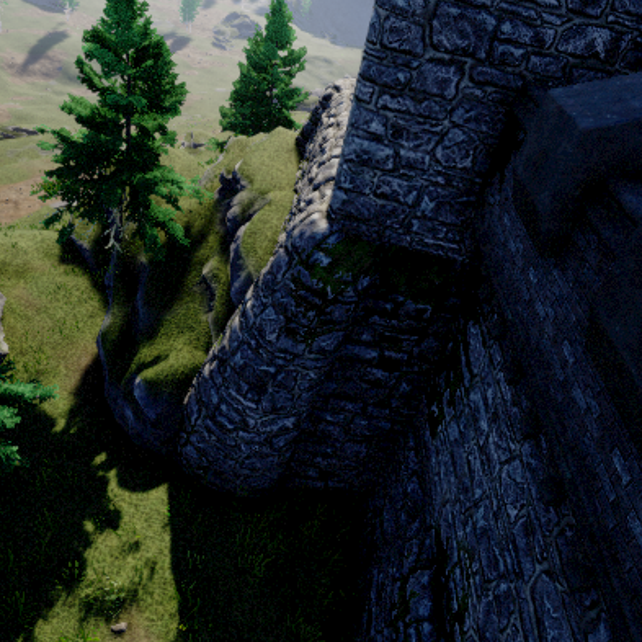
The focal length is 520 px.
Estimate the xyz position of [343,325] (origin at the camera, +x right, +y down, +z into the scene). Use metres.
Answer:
(0.54, 0.04, 11.78)

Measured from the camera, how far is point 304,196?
13126mm

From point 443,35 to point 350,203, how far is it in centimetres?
373

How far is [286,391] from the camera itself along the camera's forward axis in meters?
12.6

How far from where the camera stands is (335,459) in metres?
14.9

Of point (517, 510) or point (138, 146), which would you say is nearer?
point (517, 510)

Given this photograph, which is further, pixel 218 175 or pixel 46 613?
pixel 218 175

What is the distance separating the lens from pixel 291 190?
56.9 feet

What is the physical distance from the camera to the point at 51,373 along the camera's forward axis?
58.2 feet

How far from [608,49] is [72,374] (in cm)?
1730

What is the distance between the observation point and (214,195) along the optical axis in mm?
18899

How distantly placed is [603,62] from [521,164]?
10.4 ft

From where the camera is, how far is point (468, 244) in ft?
35.8

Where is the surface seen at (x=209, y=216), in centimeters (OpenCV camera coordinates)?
(-389, -378, 1835)

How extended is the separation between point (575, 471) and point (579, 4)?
23.1ft

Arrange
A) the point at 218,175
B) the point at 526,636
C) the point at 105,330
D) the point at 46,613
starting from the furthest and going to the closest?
the point at 218,175, the point at 105,330, the point at 46,613, the point at 526,636

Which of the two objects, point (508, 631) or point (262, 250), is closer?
point (508, 631)

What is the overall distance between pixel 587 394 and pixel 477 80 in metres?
5.73

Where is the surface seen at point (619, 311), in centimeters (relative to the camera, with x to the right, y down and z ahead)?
(272, -11, 465)

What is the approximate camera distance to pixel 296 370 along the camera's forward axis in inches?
484

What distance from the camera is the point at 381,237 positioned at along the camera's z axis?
1109 cm

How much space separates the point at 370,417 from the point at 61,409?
942 cm

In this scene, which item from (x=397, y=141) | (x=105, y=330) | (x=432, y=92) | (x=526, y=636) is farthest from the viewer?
(x=105, y=330)
